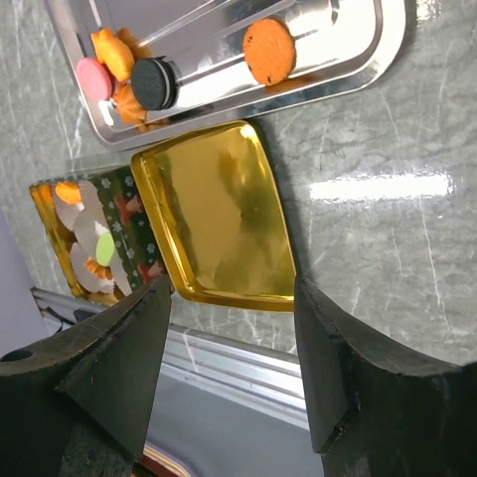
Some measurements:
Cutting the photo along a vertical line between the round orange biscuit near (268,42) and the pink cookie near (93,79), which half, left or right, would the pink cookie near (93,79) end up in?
Left
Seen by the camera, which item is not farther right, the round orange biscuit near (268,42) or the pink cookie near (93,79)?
The pink cookie
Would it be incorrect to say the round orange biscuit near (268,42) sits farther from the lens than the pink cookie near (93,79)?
Yes
